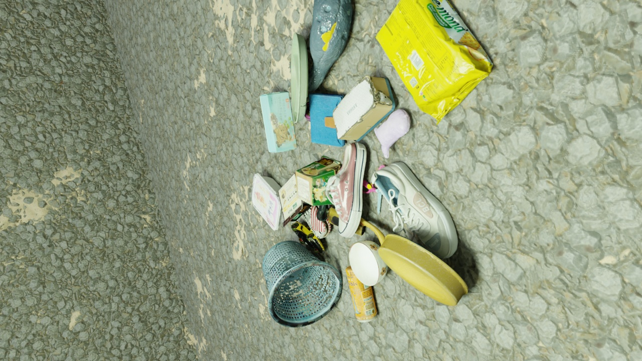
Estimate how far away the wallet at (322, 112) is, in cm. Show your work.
Edges: (325, 94), (327, 145)
Physical span parallel to the image plane ≈ 13.0 cm
Apparent span = √((327 - 325)² + (145 - 94)²) = 51 px
Focal length ≈ 460 px
Depth = focal length × physical span / apparent span = 460 × 13.0 / 51 = 117.3 cm
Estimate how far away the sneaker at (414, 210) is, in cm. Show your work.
Edges: (375, 171), (452, 255)
Physical span parallel to the image plane ≈ 24.3 cm
Apparent span = √((452 - 375)² + (255 - 171)²) = 114 px
Depth = focal length × physical span / apparent span = 460 × 24.3 / 114 = 98.1 cm
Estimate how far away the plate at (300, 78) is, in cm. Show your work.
Edges: (299, 34), (297, 122)
Physical span parallel to the image plane ≈ 23.1 cm
Apparent span = √((299 - 297)² + (122 - 34)²) = 88 px
Depth = focal length × physical span / apparent span = 460 × 23.1 / 88 = 120.8 cm
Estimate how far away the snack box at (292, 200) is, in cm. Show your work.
Edges: (294, 174), (284, 225)
Physical span parallel to the image plane ≈ 15.2 cm
Apparent span = √((294 - 284)² + (225 - 174)²) = 52 px
Depth = focal length × physical span / apparent span = 460 × 15.2 / 52 = 134.5 cm
